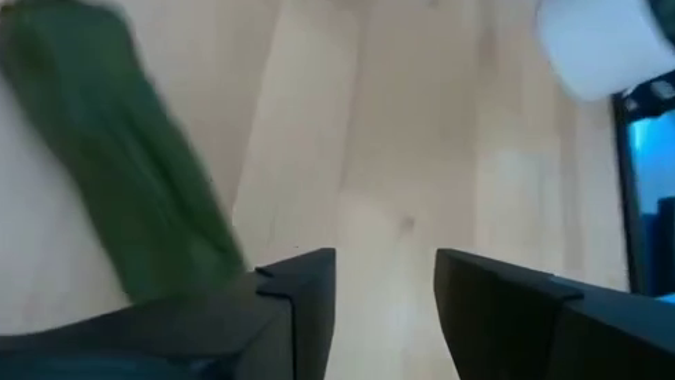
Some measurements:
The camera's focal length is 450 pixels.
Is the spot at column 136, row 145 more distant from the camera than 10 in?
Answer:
No.
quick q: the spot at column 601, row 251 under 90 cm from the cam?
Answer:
Yes.
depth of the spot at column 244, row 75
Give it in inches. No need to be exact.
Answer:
8
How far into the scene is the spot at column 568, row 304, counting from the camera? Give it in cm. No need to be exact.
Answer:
6
